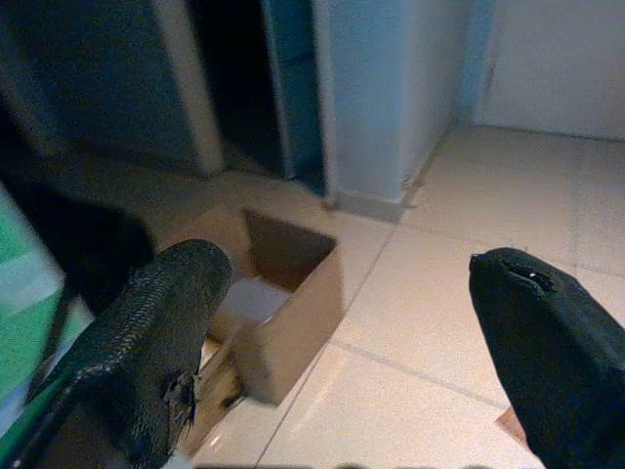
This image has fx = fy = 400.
please estimate depth for the open cardboard box @ (x=287, y=305)
Give it in centimeters. Answer in JSON. Answer: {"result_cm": 79.1}
Need depth of pixel (x=178, y=402) from the camera. Give it in centimeters. Answer in JSON. Answer: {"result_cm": 7.5}
does the camera sit more than 20 cm from pixel (x=532, y=434)
Answer in JSON. Answer: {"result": false}
Estimate the distance between the camera and pixel (x=417, y=373). Give it in centimeters. Answer in JSON. Answer: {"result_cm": 91.0}
If I'm looking through this camera, how far away is pixel (x=219, y=444)? Give it in centimeters. Answer in JSON. Answer: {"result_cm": 83.1}
How far into the scene is pixel (x=42, y=286), counting from the camera? Give it in centimeters. Answer in JSON. Answer: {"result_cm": 34.5}
